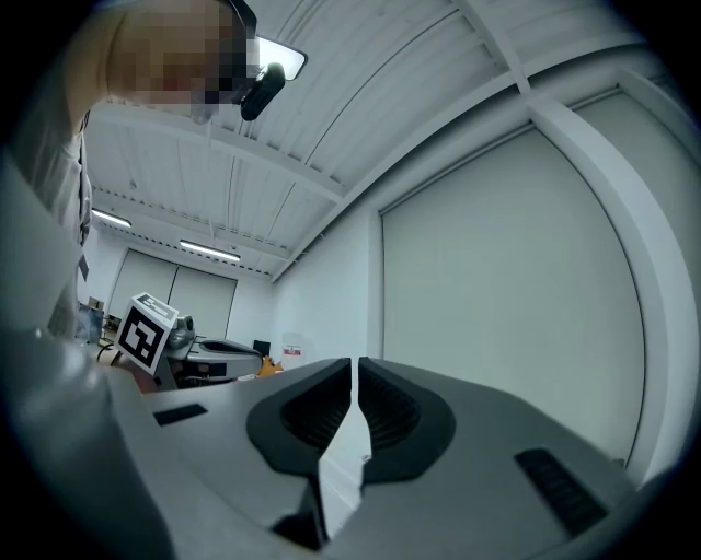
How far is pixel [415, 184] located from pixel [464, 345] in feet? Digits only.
4.2
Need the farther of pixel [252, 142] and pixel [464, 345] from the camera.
pixel [252, 142]
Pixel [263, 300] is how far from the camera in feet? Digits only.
13.5
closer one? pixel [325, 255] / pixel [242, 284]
pixel [325, 255]
